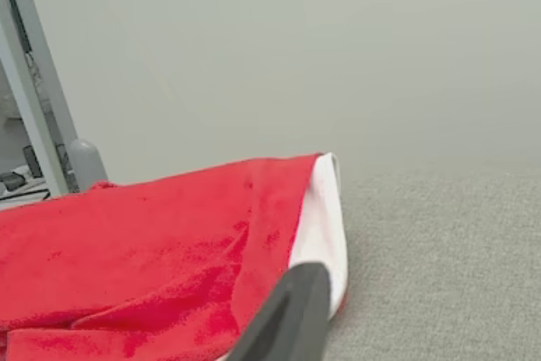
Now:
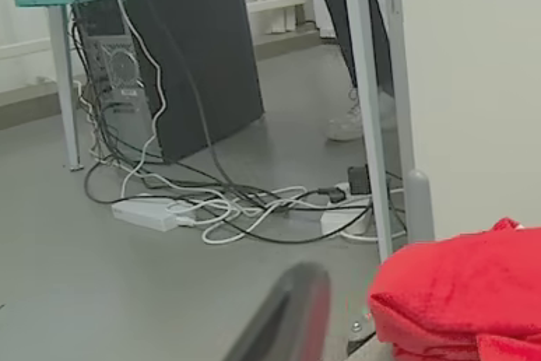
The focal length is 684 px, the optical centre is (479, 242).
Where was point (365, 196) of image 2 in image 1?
[44, 178]
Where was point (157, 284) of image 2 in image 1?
out of view
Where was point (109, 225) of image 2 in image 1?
out of view
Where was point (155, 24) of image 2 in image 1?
out of view
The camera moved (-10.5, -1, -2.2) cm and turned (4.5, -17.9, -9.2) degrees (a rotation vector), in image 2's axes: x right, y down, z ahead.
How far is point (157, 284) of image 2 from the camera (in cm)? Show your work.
Same point in image 1: out of view, so can't triangulate
Estimated depth ≈ 126.1 cm
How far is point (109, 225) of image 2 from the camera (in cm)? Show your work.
Same point in image 1: out of view, so can't triangulate
Estimated depth ≈ 152.3 cm
